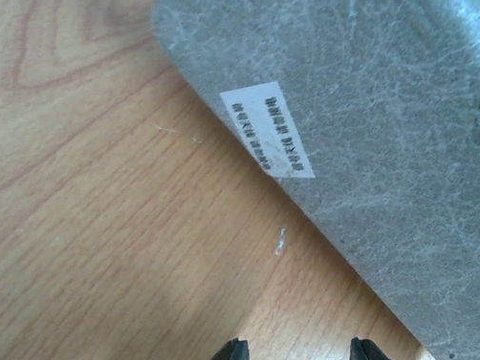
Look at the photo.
Give an estimate of the overall length of the white label located at (257, 109). Answer in a sentence.
The real-world length of the white label located at (257, 109) comes to approximately 2.5 cm.
Let me know the depth of the white label located at (257, 109). Answer in a sentence.
Seen from the camera, the white label located at (257, 109) lies at a depth of 8.6 cm.
